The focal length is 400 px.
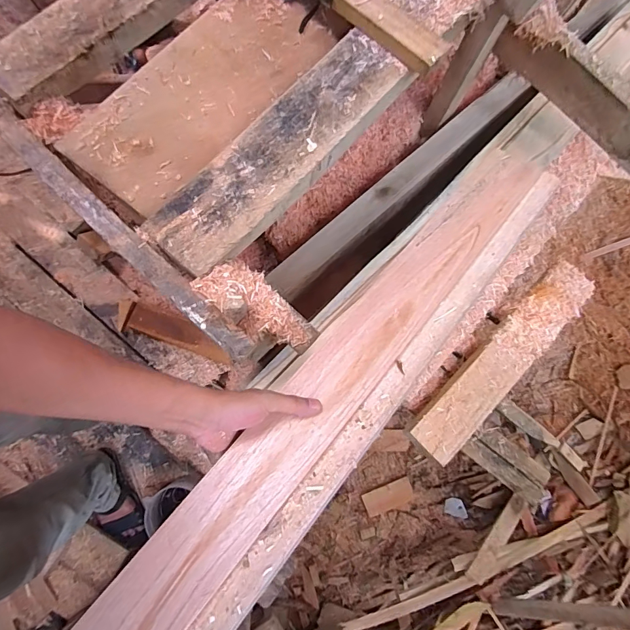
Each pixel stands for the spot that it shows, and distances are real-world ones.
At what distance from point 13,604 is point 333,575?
1277 mm

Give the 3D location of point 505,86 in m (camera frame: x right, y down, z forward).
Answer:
(0.470, -0.568, 1.034)

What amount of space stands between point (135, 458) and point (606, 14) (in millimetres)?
1750

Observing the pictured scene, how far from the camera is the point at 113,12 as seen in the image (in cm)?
62.9

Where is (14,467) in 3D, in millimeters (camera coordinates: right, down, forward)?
(-800, 405, 1014)

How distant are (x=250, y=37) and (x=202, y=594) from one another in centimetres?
80.4

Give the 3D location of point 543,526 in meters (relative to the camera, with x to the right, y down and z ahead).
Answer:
(0.857, 0.803, 1.555)

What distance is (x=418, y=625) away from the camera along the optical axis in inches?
67.56

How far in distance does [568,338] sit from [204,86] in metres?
1.758

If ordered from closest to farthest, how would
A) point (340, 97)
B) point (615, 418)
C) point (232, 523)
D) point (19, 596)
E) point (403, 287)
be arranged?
1. point (232, 523)
2. point (403, 287)
3. point (340, 97)
4. point (19, 596)
5. point (615, 418)

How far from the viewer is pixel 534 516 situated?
1575 mm

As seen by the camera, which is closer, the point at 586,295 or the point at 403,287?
the point at 403,287

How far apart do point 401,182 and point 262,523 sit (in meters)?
0.784

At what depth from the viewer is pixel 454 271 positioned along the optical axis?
0.540 m

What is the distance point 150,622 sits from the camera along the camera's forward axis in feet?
1.140

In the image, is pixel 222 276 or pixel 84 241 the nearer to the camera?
pixel 222 276

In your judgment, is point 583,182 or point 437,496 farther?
point 437,496

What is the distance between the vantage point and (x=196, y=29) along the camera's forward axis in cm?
67.6

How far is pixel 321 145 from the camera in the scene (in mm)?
605

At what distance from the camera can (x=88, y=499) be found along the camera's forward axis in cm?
88.7

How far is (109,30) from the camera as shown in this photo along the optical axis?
0.625 metres

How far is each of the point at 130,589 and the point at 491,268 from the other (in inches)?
21.60

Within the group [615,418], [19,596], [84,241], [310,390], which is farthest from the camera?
[615,418]
